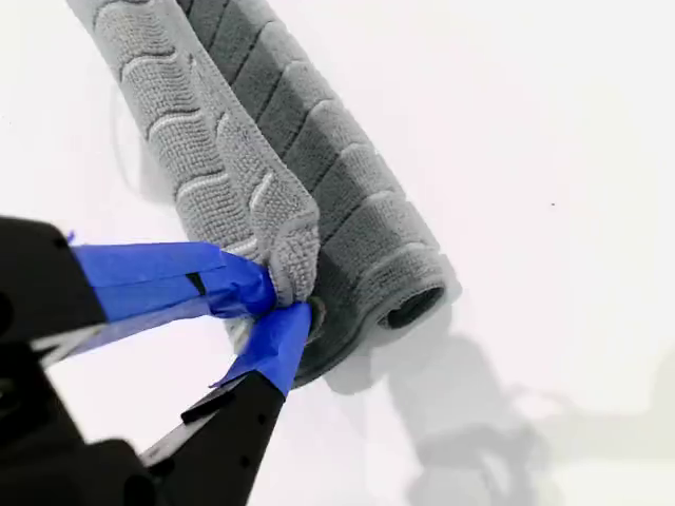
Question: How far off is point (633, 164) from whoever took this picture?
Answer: 0.145 meters

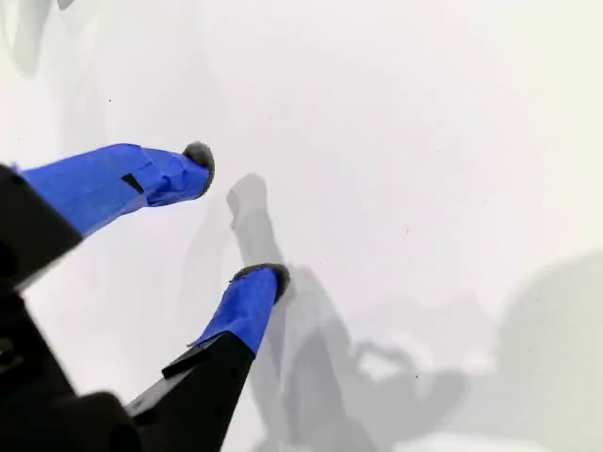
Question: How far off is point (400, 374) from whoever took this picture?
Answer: 0.132 meters

